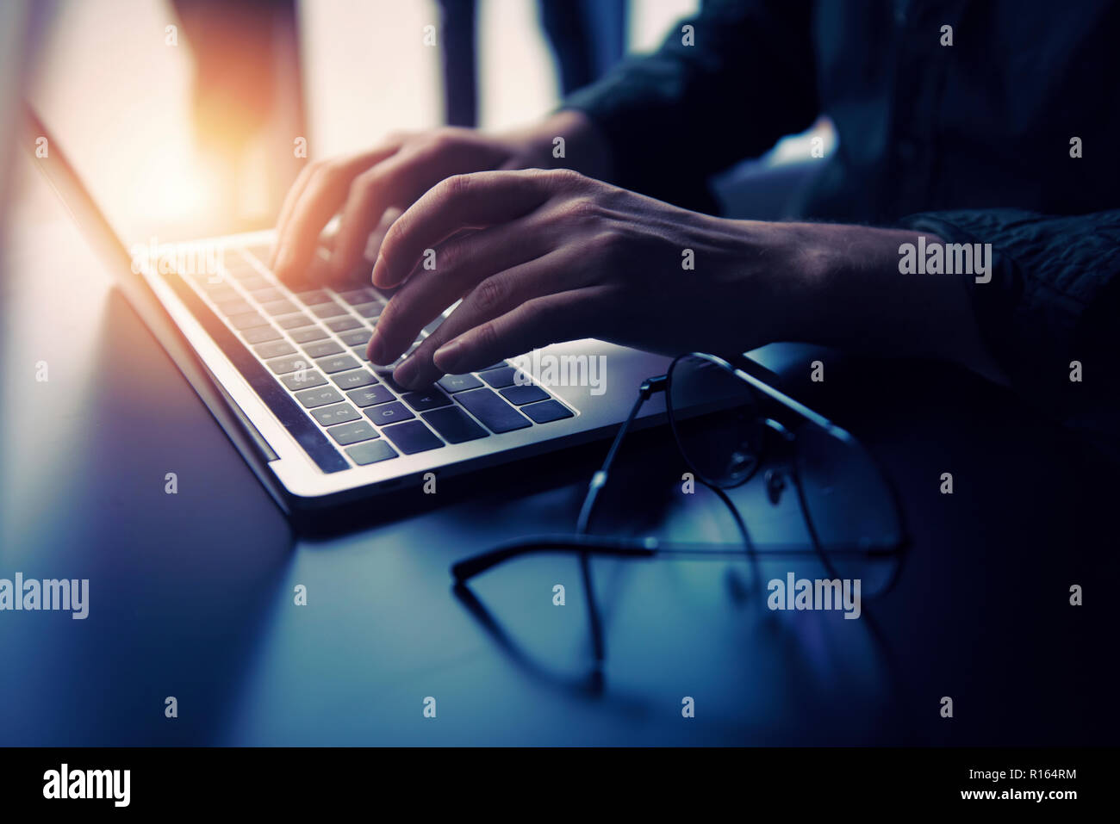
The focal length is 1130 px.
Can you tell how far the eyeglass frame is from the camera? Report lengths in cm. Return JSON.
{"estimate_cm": 37.6}
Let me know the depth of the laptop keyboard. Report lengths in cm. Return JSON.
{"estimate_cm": 50.2}
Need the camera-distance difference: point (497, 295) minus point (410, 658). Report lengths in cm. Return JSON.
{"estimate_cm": 13.7}
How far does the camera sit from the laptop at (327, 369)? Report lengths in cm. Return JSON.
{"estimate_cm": 50.6}
